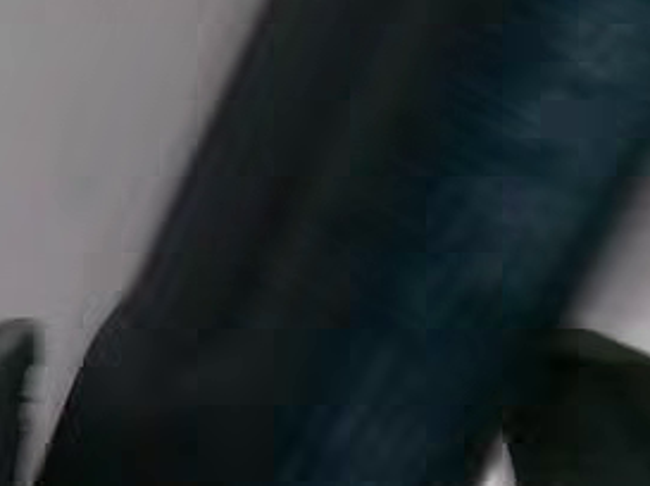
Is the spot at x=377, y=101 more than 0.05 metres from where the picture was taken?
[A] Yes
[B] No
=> A
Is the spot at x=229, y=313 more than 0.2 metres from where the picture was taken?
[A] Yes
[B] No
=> B
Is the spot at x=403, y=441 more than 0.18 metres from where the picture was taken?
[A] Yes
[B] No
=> B
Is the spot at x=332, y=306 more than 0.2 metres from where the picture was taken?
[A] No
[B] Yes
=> A
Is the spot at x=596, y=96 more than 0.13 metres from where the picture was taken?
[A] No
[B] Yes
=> A
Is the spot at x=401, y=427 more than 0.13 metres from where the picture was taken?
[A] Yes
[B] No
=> B
